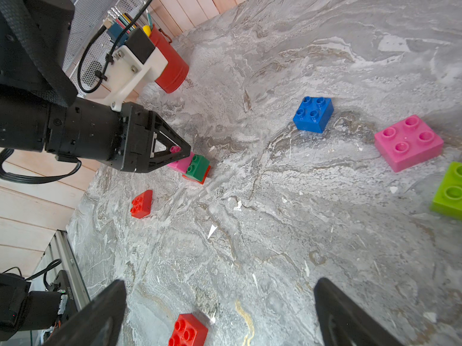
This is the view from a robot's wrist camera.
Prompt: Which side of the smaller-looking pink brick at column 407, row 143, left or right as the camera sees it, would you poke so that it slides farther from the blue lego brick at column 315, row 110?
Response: left

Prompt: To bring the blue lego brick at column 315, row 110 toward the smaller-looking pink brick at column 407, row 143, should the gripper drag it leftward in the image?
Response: no

